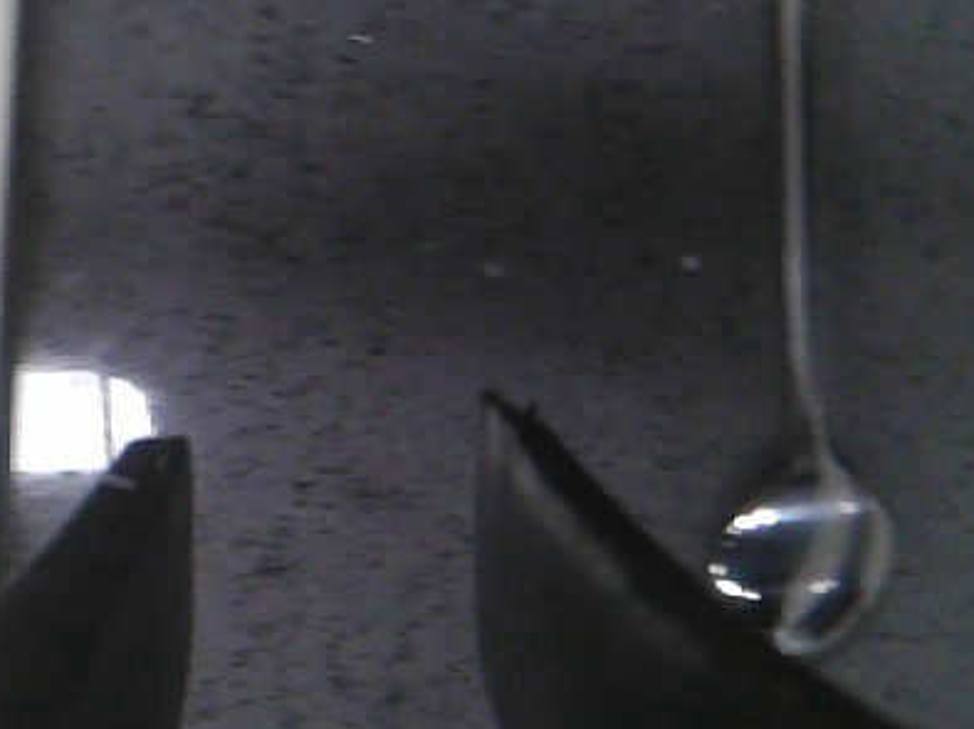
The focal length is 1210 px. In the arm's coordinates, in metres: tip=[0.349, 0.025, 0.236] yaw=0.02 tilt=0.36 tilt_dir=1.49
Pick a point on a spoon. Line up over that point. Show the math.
Spoon: pixel (802, 562)
Where the gripper would land: (322, 352)
Offset right in the picture ≈ 0.095 m
Offset up in the picture ≈ -0.045 m
Picture right, in the arm's axes = (cos(yaw), sin(yaw)) = (cos(0.02), sin(0.02)) = (1.000, 0.020)
Picture up, in the arm's axes = (-sin(yaw), cos(yaw)) = (-0.020, 1.000)
Move = offset right × picture right + offset up × picture up = 0.095 × (1.000, 0.020) + (-0.045) × (-0.020, 1.000) = (0.096, -0.043) m
Target = tip + move = (0.349, 0.025) + (0.096, -0.043) = (0.445, -0.018) m
Distance to move = √(0.096² + (-0.043)²) = 0.105 m
Lined up before the move (within 0.02 m)? 0.105 ≥ 0.02, so no
